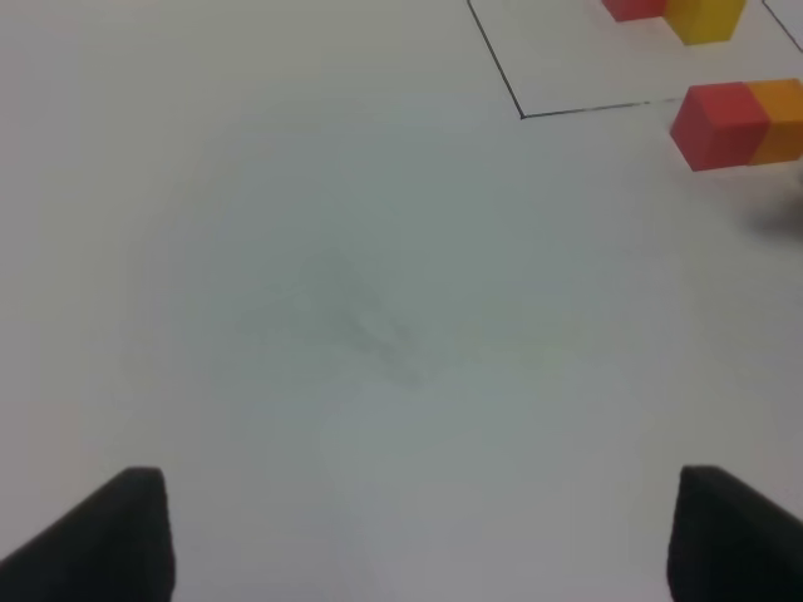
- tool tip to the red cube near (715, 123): 37.2 cm
